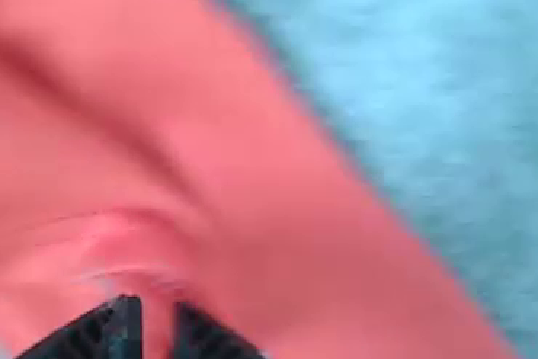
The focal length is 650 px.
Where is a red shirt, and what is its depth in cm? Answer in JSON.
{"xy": [147, 122], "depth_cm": 15.9}
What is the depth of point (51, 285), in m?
0.172
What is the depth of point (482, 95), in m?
0.166
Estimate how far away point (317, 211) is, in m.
0.170
